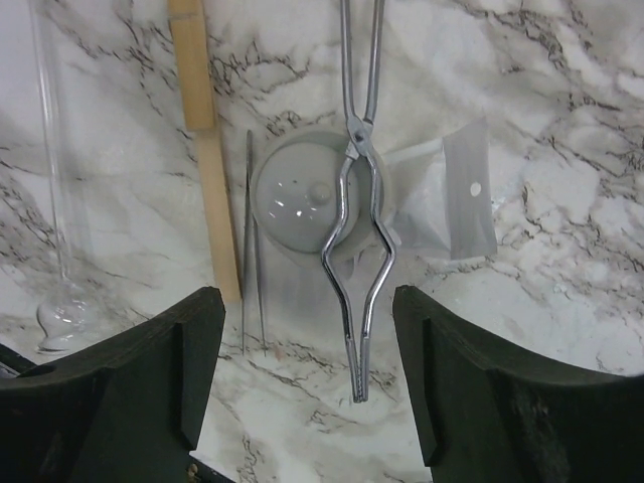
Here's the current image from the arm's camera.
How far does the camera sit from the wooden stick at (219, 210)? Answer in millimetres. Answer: 202
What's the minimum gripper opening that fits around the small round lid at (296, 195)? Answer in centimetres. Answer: 3.7
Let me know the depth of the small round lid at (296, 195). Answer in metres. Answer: 0.179
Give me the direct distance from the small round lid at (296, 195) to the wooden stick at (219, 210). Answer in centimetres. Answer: 4.7
